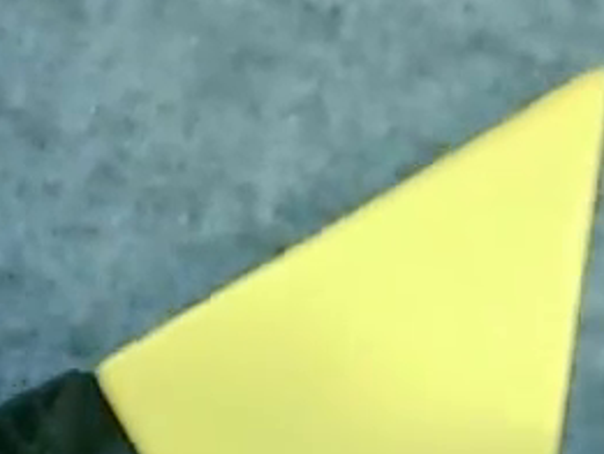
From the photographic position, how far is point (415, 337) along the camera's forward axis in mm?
113

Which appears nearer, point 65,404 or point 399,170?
point 65,404

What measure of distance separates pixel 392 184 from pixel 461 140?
0.010 meters

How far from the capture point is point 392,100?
131mm

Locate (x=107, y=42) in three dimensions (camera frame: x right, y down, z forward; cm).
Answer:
(-2.5, -2.3, 13.0)

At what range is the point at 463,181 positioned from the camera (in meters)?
0.117

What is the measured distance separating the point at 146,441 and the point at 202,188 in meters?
0.032

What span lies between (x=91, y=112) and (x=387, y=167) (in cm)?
3.7

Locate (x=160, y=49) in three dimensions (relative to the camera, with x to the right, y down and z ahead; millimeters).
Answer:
(-18, -22, 130)

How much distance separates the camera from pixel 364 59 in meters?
0.132

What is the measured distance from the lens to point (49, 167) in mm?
125

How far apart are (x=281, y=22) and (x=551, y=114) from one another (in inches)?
1.37

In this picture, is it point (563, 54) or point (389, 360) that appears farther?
point (563, 54)

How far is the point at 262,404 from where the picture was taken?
0.364 ft

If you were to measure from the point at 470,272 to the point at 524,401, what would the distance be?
14 millimetres

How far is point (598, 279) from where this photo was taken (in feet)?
0.417

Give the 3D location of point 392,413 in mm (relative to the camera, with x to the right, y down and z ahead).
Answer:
(9, 19, 111)

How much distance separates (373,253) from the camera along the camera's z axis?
115mm

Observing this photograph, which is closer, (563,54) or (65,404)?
(65,404)

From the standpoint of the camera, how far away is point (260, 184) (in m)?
0.127

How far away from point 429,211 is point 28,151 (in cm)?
4.9
